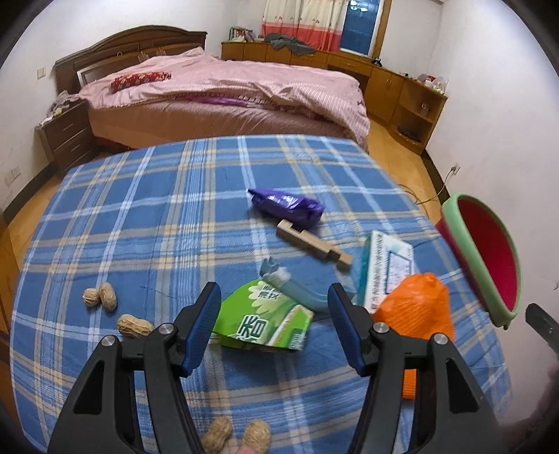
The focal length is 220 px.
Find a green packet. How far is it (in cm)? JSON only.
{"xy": [257, 314], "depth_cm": 11.9}
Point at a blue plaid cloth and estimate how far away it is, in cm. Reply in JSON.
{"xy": [161, 221], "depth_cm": 19.8}
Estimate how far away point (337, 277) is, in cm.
18.0
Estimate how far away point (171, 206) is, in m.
0.21
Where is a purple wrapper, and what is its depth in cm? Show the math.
Position in the image: (299, 210)
Endpoints: (248, 189), (319, 218)
Size in the image = sqrt((319 - 248)^2 + (218 - 189)^2) = 77 px
Actual size ≈ 7.6 cm
Depth = focal length * actual size / size in the image = 220 * 7.6 / 77 = 21.7 cm
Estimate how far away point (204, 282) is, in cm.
16.2
